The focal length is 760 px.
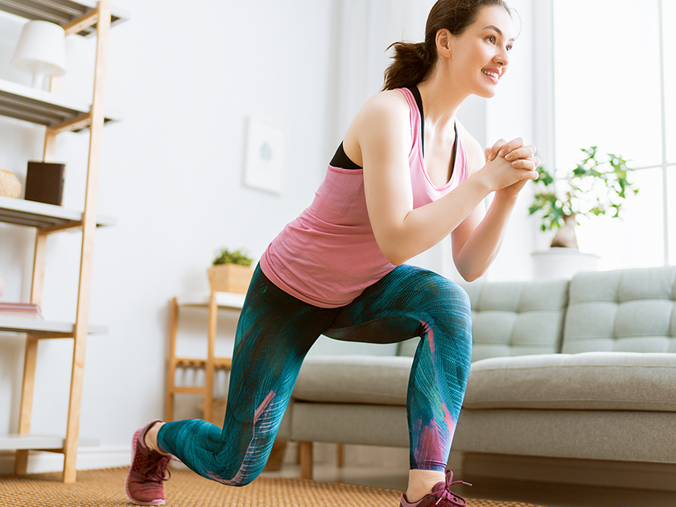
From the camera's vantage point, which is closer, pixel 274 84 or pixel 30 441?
pixel 30 441

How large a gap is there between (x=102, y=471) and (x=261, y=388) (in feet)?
5.61

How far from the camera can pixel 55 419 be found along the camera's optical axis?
9.56ft

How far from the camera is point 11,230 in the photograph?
9.45 feet

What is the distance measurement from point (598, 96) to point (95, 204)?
8.18 ft

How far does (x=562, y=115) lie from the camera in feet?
12.7

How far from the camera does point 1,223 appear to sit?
2.86 meters

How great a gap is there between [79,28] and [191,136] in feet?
2.42

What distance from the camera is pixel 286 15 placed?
4094 mm

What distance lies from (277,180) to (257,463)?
2.54 meters

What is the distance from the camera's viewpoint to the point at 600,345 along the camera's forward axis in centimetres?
265

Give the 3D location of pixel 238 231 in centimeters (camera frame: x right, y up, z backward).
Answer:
(-48, 11, -370)

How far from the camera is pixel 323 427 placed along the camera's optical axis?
2665mm

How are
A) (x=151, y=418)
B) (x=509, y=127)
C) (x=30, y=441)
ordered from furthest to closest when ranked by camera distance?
(x=509, y=127) → (x=151, y=418) → (x=30, y=441)

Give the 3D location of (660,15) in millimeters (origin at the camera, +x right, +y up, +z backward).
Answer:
(1538, 1135, -3575)

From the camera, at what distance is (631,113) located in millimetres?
3629

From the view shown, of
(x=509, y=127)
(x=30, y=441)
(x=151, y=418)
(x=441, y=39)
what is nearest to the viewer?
(x=441, y=39)

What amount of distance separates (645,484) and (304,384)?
4.01 ft

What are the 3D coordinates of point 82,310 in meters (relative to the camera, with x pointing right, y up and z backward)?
(-0.85, -0.19, -2.59)

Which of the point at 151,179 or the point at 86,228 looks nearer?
the point at 86,228

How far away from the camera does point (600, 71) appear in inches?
149

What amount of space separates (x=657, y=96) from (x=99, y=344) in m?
2.73

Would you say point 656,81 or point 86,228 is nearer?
point 86,228
